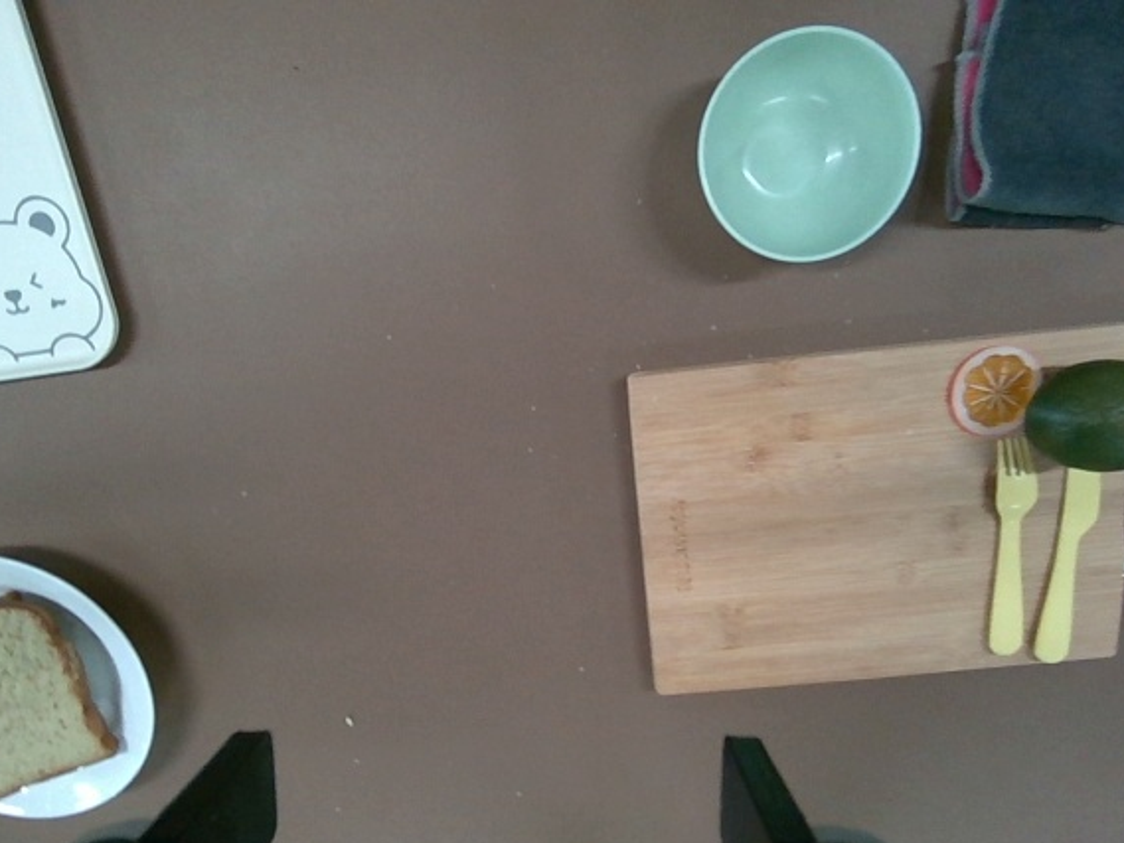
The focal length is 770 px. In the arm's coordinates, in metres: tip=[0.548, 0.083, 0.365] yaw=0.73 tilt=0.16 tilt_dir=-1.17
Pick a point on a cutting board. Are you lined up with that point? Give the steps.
Cutting board: pixel (816, 498)
Spot straight below the gripper: (563, 418)
Offset right in the picture ~ 0.171 m
Offset up in the picture ~ -0.052 m
Picture right, in the arm's axes = (cos(yaw), sin(yaw)) = (cos(0.73), sin(0.73)) = (0.745, 0.667)
Picture up, in the arm's axes = (-sin(yaw), cos(yaw)) = (-0.667, 0.745)
Move = offset right * picture right + offset up * picture up = 0.171 * (0.745, 0.667) + (-0.052) * (-0.667, 0.745) = (0.162, 0.075) m
Target = tip + move = (0.548, 0.083) + (0.162, 0.075) = (0.710, 0.158) m
Distance to move = sqrt(0.162**2 + 0.075**2) = 0.179 m
Lined up (within 0.02 m)? 0.179 >= 0.02, so no
